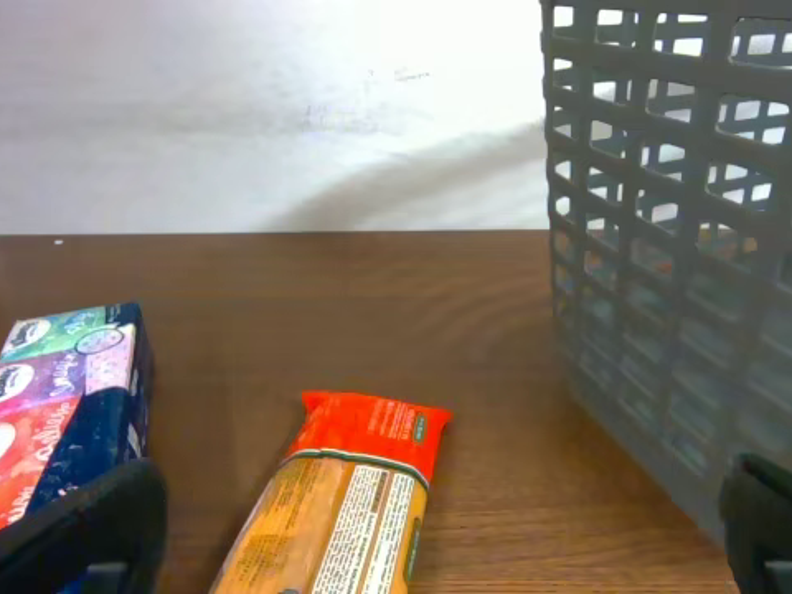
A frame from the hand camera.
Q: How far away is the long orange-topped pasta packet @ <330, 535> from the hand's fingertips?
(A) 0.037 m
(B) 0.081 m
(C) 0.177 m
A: (C) 0.177 m
